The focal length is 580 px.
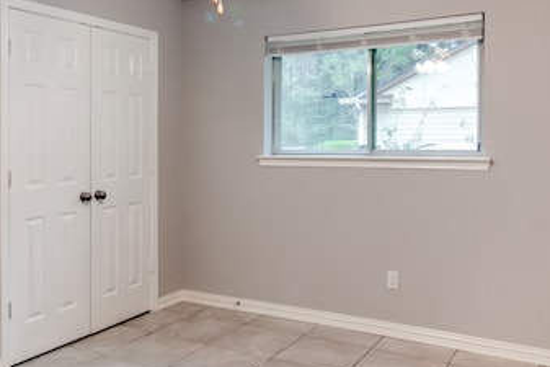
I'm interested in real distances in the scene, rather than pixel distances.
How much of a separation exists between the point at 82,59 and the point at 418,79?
2.24 metres

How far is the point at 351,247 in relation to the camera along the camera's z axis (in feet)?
13.4

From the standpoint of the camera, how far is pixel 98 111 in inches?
152

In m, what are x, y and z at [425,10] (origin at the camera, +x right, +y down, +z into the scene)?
(0.96, -1.12, 3.73)

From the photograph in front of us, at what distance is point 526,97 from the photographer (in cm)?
352

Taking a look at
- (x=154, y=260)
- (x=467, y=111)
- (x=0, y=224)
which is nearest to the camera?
(x=0, y=224)

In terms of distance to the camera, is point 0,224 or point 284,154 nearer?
point 0,224

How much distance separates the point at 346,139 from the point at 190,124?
1297 mm

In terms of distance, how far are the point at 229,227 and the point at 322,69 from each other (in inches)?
55.4

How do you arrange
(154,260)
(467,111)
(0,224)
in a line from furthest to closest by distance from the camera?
1. (154,260)
2. (467,111)
3. (0,224)

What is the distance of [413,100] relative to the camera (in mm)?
3969

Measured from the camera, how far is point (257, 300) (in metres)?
4.50

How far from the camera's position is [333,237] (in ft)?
13.6

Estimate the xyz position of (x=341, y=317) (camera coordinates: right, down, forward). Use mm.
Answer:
(451, 906, 4176)

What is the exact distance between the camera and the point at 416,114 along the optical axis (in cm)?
397

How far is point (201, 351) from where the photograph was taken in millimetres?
3713

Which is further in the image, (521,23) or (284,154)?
(284,154)

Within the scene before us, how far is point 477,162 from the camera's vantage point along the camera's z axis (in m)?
3.66

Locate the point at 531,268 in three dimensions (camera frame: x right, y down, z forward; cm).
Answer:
(149, 48, 359)

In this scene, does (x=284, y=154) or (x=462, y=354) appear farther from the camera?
(x=284, y=154)

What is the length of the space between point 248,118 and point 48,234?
5.56ft

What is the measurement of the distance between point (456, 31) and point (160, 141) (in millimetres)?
2273

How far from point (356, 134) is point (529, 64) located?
119 cm
